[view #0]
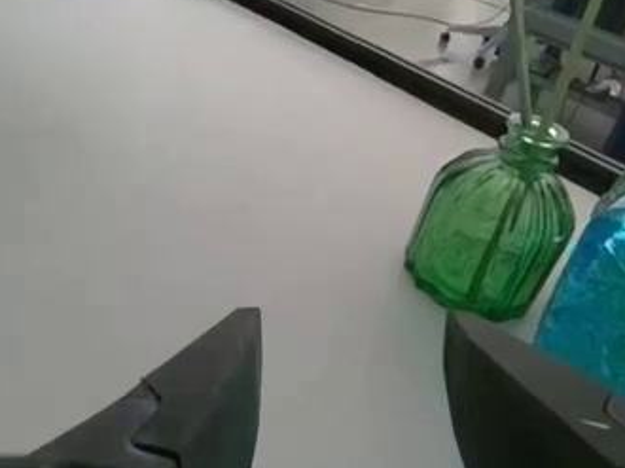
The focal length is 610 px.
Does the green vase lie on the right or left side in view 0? Right
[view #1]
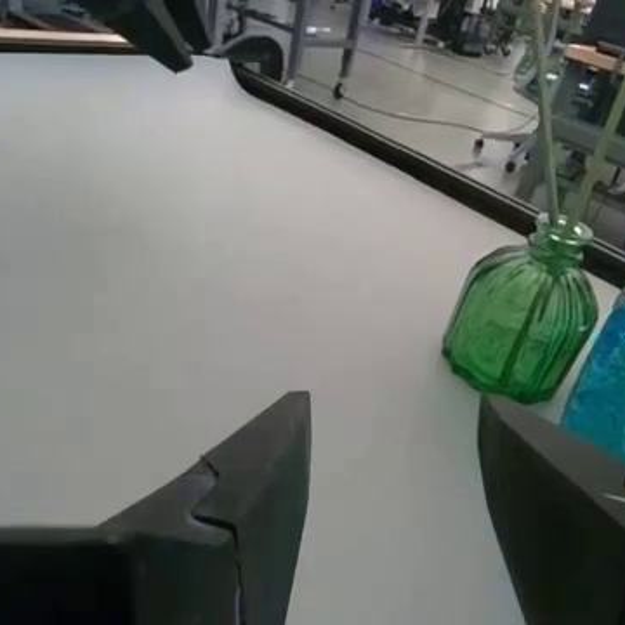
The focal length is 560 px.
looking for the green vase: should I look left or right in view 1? Right
